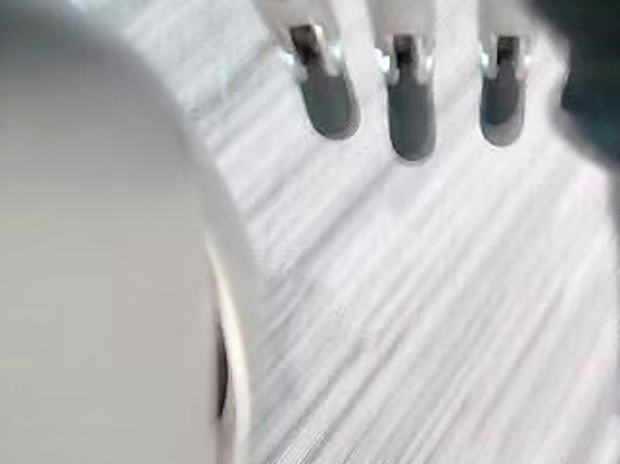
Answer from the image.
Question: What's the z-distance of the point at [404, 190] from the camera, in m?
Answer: 0.611 metres

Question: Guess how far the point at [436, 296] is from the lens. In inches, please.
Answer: 23.5 inches

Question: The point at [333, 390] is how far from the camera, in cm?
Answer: 55.3 centimetres

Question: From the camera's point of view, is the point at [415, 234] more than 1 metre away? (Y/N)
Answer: N

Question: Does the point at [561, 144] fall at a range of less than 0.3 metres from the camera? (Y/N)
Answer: N

